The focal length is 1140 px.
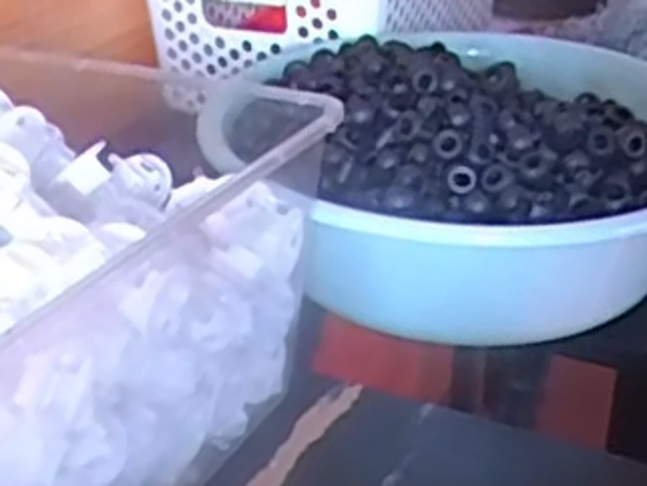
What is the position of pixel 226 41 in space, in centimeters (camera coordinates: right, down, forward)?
(-6.9, -14.4, 81.8)

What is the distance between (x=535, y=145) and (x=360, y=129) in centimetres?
9.2

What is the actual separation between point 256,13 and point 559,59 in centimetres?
21.3

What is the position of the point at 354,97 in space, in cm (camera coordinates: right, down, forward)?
(1.7, -7.8, 61.2)

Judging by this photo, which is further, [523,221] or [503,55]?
[503,55]

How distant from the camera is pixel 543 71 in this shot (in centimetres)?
76.2

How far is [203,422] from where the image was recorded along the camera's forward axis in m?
0.485

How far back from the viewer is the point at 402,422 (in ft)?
1.796

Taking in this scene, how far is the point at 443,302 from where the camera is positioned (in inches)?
22.11

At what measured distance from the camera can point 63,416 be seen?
38.4 centimetres

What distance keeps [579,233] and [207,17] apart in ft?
1.280

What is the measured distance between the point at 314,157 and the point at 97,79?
0.400ft

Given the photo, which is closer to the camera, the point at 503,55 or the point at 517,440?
the point at 517,440

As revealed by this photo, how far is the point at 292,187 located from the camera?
0.551 m

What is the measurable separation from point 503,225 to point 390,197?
6.2cm

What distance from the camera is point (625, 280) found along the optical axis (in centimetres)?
55.4

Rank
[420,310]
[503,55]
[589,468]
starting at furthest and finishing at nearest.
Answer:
[503,55]
[420,310]
[589,468]

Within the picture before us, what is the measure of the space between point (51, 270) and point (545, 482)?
9.17 inches

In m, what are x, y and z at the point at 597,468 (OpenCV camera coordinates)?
(0.124, 0.103, 0.514)

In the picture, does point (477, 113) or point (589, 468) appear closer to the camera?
point (589, 468)

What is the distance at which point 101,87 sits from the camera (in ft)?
1.912

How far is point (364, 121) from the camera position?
1.961ft

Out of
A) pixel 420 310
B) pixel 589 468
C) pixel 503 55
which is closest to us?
pixel 589 468
